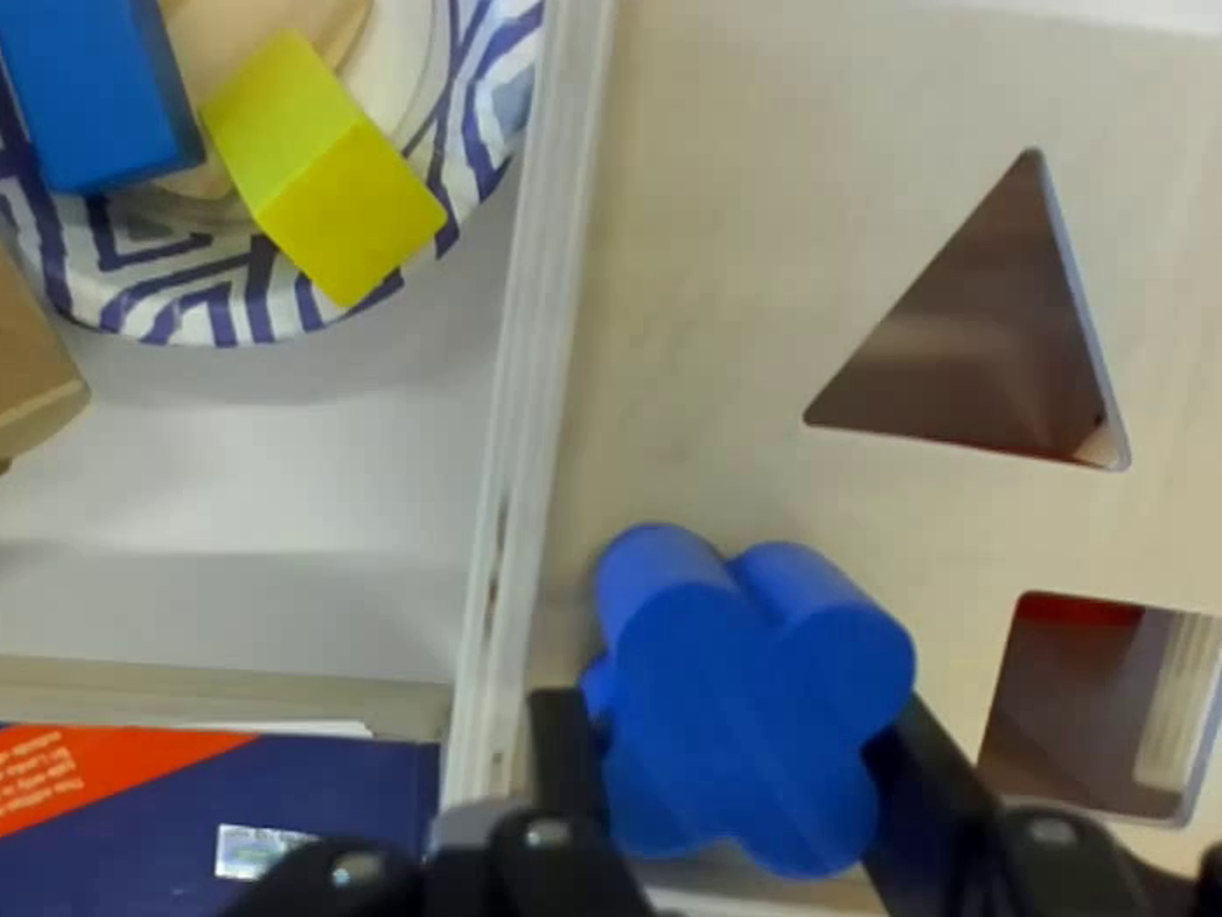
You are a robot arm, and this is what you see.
(1) Interpolating halfway from the yellow block at 347,211 toward the blue block at 93,72, is the new point to the right or left of where you started?
Solution: Left.
(2) If the blue block at 93,72 and the yellow block at 347,211 swapped places, would the blue block at 93,72 end up farther left in the picture?
Solution: No.
(3) Should someone behind the camera, looking the same way, grab the patterned plate at 162,272 with their right or left hand to avoid reaching across their body?
Solution: Left.
